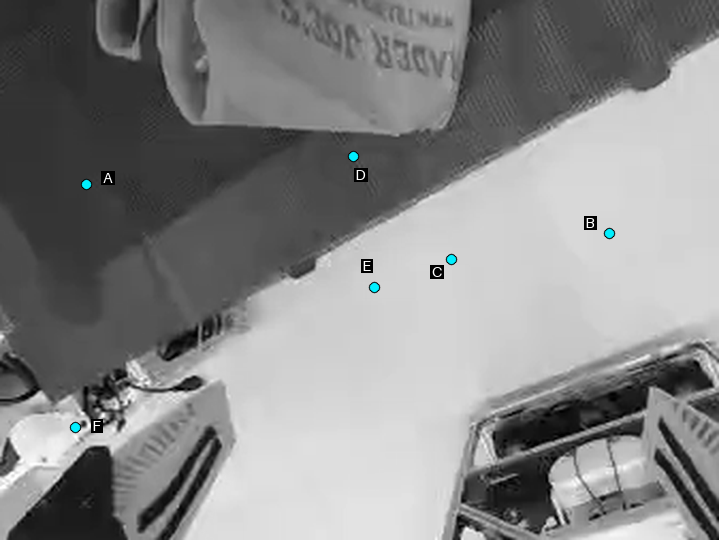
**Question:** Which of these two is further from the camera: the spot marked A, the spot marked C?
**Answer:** the spot marked C

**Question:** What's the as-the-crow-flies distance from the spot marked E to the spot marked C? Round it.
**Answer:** 20 centimeters

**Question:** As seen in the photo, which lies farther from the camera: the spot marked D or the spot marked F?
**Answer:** the spot marked F

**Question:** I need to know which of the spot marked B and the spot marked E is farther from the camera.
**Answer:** the spot marked E

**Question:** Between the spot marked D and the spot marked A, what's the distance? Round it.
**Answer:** 34 centimeters

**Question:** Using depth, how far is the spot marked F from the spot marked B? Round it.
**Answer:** 114 centimeters

